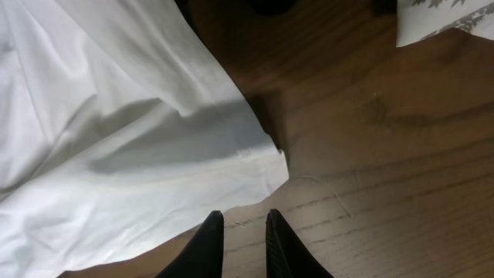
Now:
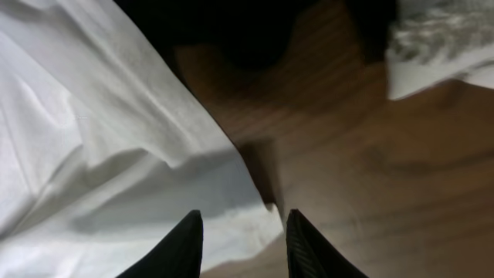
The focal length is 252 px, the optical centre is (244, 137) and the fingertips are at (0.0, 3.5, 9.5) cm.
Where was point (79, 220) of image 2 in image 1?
[96, 162]
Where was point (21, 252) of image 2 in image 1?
[41, 195]
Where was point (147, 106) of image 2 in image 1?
[161, 54]
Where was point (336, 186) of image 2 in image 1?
[339, 138]
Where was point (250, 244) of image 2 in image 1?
[257, 191]
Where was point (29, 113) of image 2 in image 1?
[44, 60]
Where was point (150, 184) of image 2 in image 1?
[163, 132]
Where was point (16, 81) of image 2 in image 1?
[31, 24]
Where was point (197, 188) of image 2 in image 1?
[207, 137]
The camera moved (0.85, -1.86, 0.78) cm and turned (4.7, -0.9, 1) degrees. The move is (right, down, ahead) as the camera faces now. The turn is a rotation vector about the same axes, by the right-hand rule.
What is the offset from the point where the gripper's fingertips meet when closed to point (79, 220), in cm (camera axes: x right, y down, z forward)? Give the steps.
In image 1: (96, 162)
Lens distortion: small
Without the rotation = (96, 162) rotated by (-4.7, 0.9, -1) degrees = (100, 185)
Parallax in y = 185 - 220 = -35 px
Pixels from centre = 185 - 137 = 48 px
Depth = (focal length × move down - pixels from centre × move ahead) / parallax = (252 × (-1.86) - 48 × 0.78) / (-35) = (-468.72 - 37.44) / (-35) = -506.16 / (-35) = 14.5 cm
Right of the camera ≈ -9.7 cm
Down from the camera ≈ 4.8 cm
Offset = (right, down, depth) - fingertips = (-9.7, 4.8, 14.5) - (0.0, 3.5, 9.5) = (-9.7, 1.3, 5.0) cm
Would closing now pinch that exact spot? no
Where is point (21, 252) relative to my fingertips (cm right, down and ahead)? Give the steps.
In image 1: (41, 195)
Lens distortion: small
Without the rotation = (41, 195) rotated by (-4.7, 0.9, -1) degrees = (44, 220)
Parallax in y = 220 - 252 = -32 px
Pixels from centre = 220 - 137 = 83 px
Depth = (focal length × move down - pixels from centre × move ahead) / parallax = (252 × (-1.86) - 83 × 0.78) / (-32) = (-468.72 - 64.74) / (-32) = -533.46 / (-32) = 16.7 cm
Right of the camera ≈ -15.0 cm
Down from the camera ≈ 7.7 cm
Offset = (right, down, depth) - fingertips = (-15.0, 7.7, 16.7) - (0.0, 3.5, 9.5) = (-15.0, 4.2, 7.2) cm
Would closing now pinch that exact spot? no
